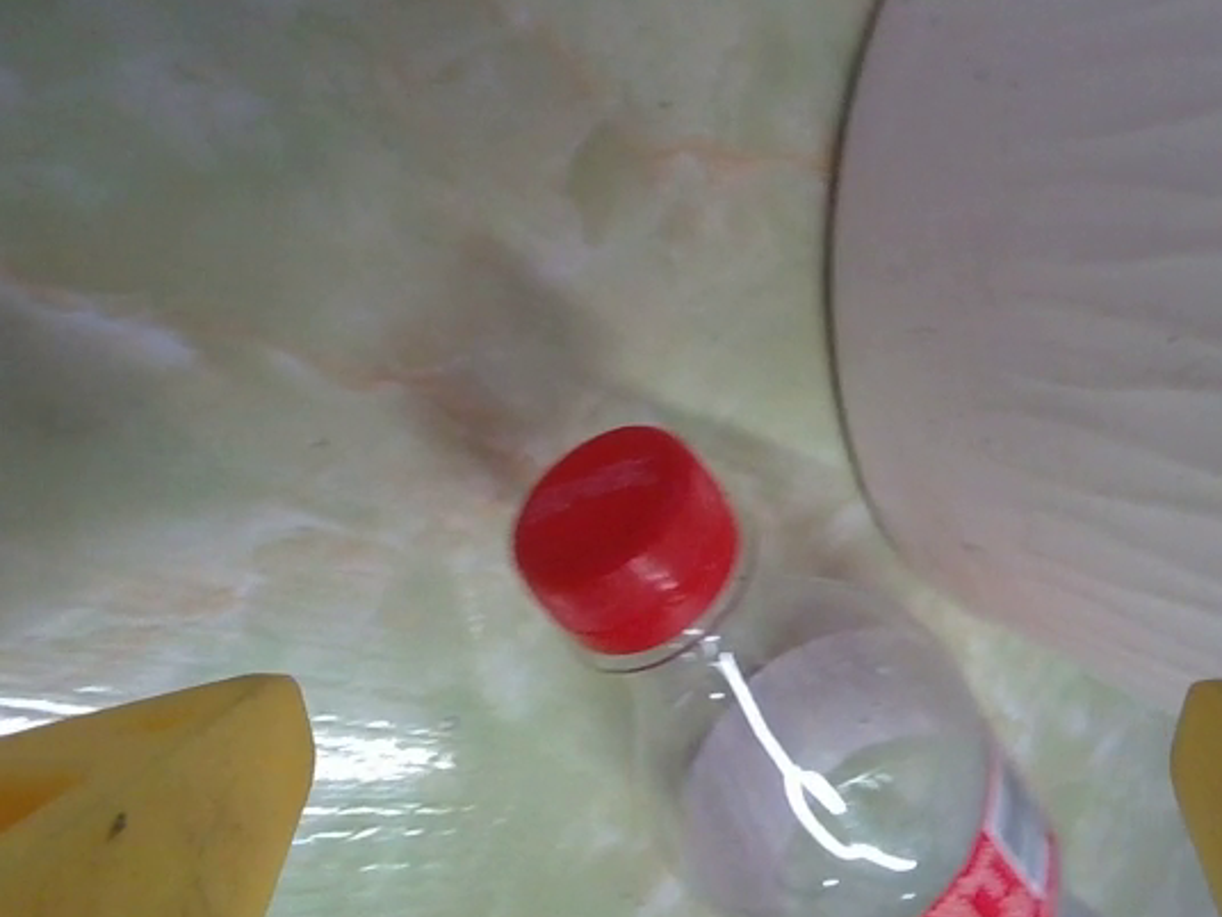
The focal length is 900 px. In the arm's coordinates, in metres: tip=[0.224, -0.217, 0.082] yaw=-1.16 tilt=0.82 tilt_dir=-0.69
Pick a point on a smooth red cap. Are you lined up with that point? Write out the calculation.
Smooth red cap: at (625, 544)
Going straight down, the gripper lands at: (598, 595)
Gap right in the picture ≈ 0.003 m
Gap up in the picture ≈ 0.006 m
Picture right, in the arm's axes = (cos(yaw), sin(yaw)) = (cos(-1.16), sin(-1.16)) = (0.399, -0.917)
Picture up, in the arm's axes = (-sin(yaw), cos(yaw)) = (0.917, 0.399)
Move = gap right × picture right + gap up × picture up = 0.003 × (0.399, -0.917) + 0.006 × (0.917, 0.399) = (0.007, 0.000) m
Goal = tip + move = (0.224, -0.217) + (0.007, 0.000) = (0.231, -0.217) m
Distance to move = √(0.007² + 0.000²) = 0.007 m
Lined up (within 0.02 m)? 0.007 < 0.02, so yes
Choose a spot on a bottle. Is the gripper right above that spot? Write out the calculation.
Bottle: at (837, 794)
Going straight down, the gripper lands at: (598, 595)
Gap right in the picture ≈ 0.044 m
Gap up in the picture ≈ -0.045 m
Picture right, in the arm's axes = (cos(yaw), sin(yaw)) = (cos(-1.16), sin(-1.16)) = (0.399, -0.917)
Picture up, in the arm's axes = (-sin(yaw), cos(yaw)) = (0.917, 0.399)
Move = gap right × picture right + gap up × picture up = 0.044 × (0.399, -0.917) + (-0.045) × (0.917, 0.399) = (-0.024, -0.058) m
Goal = tip + move = (0.224, -0.217) + (-0.024, -0.058) = (0.200, -0.275) m
Distance to move = √((-0.024)² + (-0.058)²) = 0.063 m
Lined up (within 0.02 m)? 0.063 ≥ 0.02, so no
